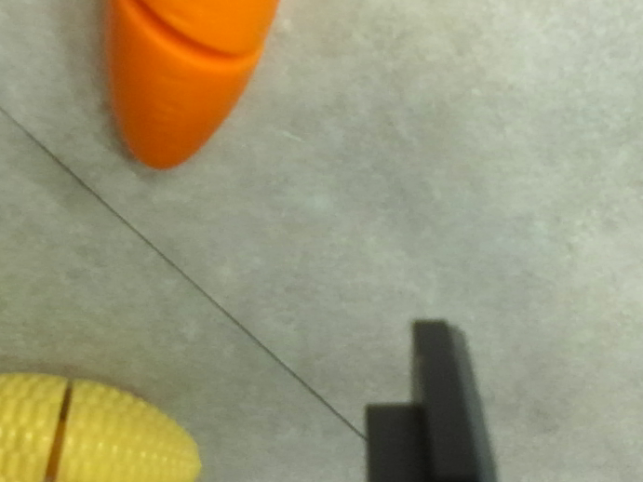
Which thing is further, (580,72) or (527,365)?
(527,365)

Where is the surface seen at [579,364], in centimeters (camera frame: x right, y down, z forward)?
(7.6, 3.6, 28.9)

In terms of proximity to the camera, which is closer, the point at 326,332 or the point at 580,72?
the point at 580,72

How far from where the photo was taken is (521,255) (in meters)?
0.27

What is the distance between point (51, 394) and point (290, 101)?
0.311 feet

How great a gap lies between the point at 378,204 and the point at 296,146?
0.03 m

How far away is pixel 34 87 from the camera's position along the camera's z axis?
0.24 m

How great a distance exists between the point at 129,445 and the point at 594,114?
0.14 m

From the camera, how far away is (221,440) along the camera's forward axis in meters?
0.29

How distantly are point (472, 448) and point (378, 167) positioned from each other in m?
0.15

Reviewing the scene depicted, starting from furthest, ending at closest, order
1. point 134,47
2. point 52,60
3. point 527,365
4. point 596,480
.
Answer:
point 596,480
point 527,365
point 52,60
point 134,47

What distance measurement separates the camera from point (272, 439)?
0.29 metres

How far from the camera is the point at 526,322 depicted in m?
0.28

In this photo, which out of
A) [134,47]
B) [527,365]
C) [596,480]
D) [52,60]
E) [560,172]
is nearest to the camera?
[134,47]

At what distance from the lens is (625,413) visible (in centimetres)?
30.1

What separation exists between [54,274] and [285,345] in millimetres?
64

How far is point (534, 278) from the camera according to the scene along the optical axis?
0.899ft

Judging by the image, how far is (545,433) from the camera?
0.991ft

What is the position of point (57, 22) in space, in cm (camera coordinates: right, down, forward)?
(-5.8, -4.7, 23.1)

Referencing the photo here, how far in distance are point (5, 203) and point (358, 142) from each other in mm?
87

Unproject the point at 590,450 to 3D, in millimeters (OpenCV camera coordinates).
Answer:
(85, 66, 307)

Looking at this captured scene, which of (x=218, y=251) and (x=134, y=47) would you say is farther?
(x=218, y=251)

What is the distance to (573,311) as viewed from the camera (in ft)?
0.92
